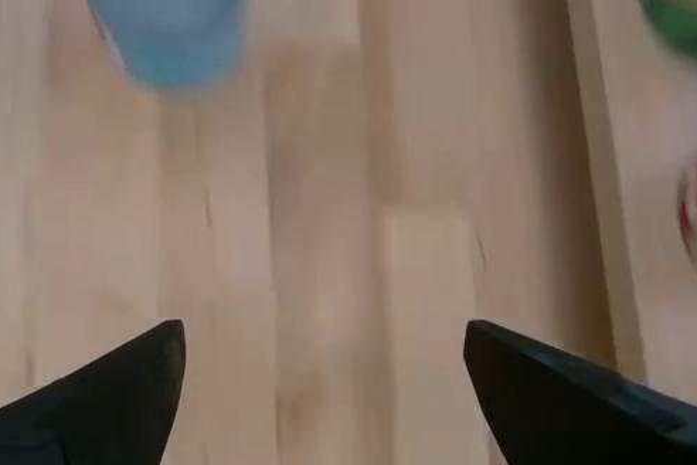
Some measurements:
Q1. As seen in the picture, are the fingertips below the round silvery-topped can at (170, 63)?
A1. Yes.

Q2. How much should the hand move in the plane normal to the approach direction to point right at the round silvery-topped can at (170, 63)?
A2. Go 2.3 in to the left and 2.5 in up.

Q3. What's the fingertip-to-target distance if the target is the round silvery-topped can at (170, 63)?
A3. Close to 5.4 in.

